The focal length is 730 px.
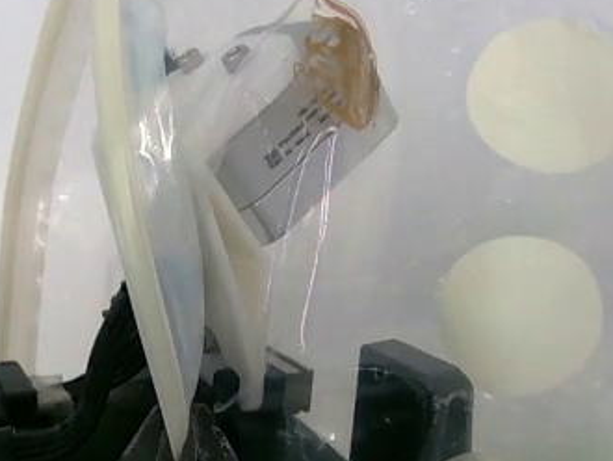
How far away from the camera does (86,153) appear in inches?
16.22

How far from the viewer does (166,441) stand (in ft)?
0.374

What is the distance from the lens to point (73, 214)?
1.297ft

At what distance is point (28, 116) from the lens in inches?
16.92

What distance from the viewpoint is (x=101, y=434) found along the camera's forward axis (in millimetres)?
147

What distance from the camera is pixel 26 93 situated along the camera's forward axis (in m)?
0.437

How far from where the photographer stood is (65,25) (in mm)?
448

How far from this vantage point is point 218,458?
4.22 inches
